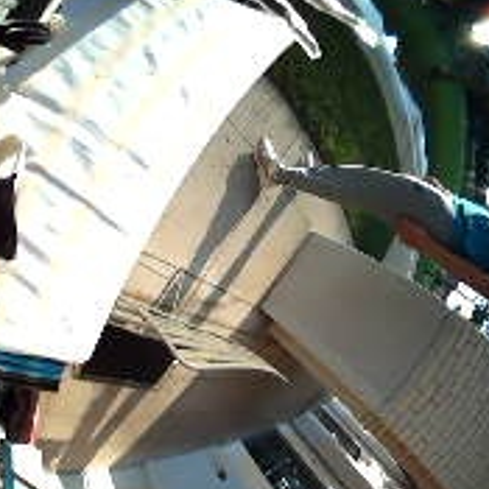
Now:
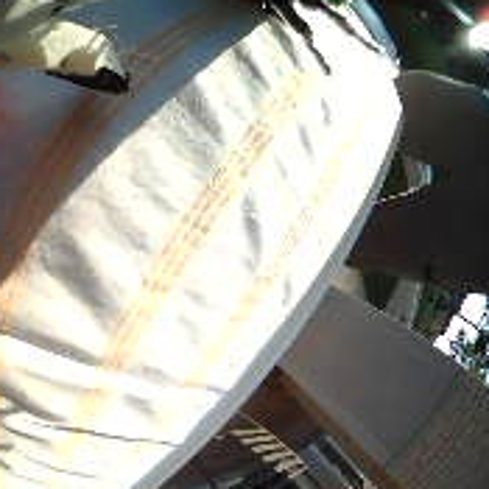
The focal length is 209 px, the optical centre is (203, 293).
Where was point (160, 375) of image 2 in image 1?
[93, 127]
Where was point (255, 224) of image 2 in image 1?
[149, 53]
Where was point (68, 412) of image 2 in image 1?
[34, 148]
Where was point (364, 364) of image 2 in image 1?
[350, 306]
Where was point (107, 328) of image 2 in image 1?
[69, 91]
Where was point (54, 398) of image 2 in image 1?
[30, 134]
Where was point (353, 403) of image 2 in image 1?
[341, 345]
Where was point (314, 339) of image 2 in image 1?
[300, 284]
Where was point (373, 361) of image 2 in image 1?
[358, 302]
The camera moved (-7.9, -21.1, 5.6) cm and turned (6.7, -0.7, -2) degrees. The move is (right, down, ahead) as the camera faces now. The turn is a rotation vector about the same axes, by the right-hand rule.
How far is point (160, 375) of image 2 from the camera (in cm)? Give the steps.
Same point in image 1: (93, 127)
Lens distortion: too large to triangulate
Depth by eye ≈ 13.0 cm
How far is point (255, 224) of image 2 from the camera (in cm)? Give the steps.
Same point in image 1: (149, 53)
Lens distortion: too large to triangulate
Depth by eye ≈ 11.5 cm
